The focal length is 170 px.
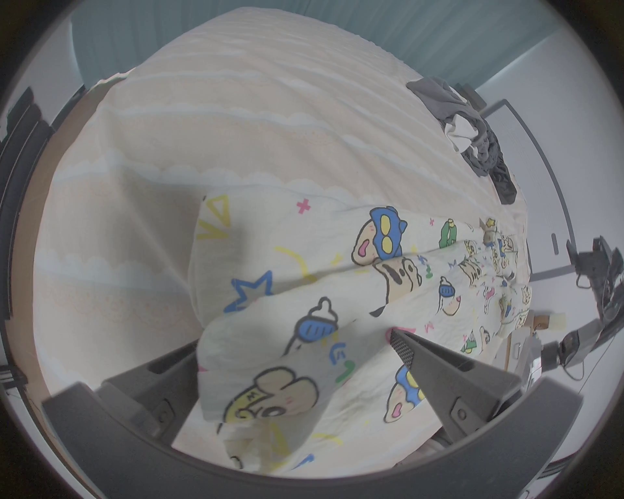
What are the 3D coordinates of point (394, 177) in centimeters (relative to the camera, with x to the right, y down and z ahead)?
(8.7, -7.6, 15.8)

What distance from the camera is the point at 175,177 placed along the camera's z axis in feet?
0.284

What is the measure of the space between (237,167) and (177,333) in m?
0.108

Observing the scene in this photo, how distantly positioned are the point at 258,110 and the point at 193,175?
0.288ft

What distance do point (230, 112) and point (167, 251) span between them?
0.125 metres

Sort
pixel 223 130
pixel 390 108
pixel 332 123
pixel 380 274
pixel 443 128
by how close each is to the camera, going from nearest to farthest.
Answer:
pixel 380 274, pixel 223 130, pixel 332 123, pixel 390 108, pixel 443 128

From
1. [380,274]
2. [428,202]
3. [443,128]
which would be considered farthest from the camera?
[443,128]

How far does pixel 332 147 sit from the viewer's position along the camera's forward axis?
5.41 inches

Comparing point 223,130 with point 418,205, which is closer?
point 223,130

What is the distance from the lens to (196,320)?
0.242ft

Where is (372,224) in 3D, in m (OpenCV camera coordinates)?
(0.039, -0.016, 0.103)

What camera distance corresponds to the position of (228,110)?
112 mm

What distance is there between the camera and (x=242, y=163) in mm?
105

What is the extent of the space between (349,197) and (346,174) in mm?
23

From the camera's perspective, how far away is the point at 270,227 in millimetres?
85

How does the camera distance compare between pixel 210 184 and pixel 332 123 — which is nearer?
pixel 210 184

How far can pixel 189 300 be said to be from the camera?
2.97 inches

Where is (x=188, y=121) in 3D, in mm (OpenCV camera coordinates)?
(-101, -106, 97)

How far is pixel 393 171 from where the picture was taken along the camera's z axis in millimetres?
161

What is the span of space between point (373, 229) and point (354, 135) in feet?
0.394

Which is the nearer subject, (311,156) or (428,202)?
(311,156)

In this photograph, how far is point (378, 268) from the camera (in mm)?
85

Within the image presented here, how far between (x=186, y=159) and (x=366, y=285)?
140 mm
